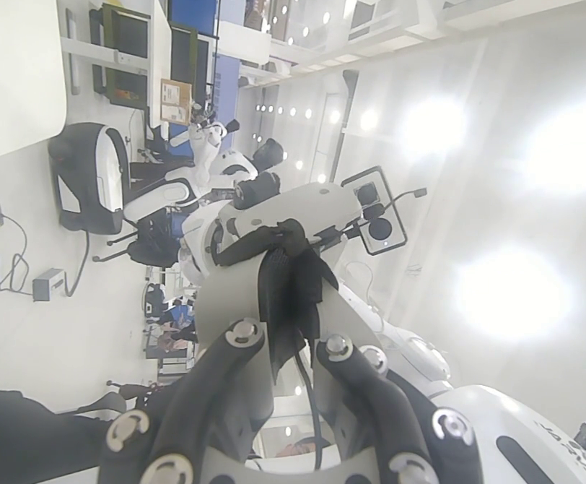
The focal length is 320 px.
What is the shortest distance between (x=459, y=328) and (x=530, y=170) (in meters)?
2.147

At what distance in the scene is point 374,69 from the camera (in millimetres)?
5925

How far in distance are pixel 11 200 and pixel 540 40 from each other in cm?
523.5

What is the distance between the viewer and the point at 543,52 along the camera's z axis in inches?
150.04

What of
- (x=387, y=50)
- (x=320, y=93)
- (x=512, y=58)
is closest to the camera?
(x=512, y=58)

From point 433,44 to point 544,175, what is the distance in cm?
265.7

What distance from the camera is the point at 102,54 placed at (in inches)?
64.76

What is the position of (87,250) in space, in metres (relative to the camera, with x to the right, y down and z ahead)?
(-1.529, 0.076, 2.432)

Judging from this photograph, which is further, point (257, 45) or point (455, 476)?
point (257, 45)

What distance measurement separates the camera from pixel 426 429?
6.9 cm

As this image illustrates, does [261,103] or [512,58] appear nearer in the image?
[512,58]

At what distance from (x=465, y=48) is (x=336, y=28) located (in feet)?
8.193

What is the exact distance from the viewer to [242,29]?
218.52 inches

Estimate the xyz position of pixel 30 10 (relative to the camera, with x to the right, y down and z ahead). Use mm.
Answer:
(-291, -255, 382)

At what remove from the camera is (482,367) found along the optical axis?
13.199 ft

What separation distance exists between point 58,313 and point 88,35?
1900 mm

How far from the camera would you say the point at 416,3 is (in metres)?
4.680

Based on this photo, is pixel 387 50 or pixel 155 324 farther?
pixel 387 50

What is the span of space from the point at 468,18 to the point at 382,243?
5550mm

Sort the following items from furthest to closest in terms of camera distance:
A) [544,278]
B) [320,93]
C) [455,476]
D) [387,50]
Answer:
[320,93] > [387,50] > [544,278] > [455,476]

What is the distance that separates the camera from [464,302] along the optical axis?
4266 millimetres

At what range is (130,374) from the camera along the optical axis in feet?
12.718

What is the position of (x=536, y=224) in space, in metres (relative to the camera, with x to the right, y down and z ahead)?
(2.811, -0.185, 3.673)
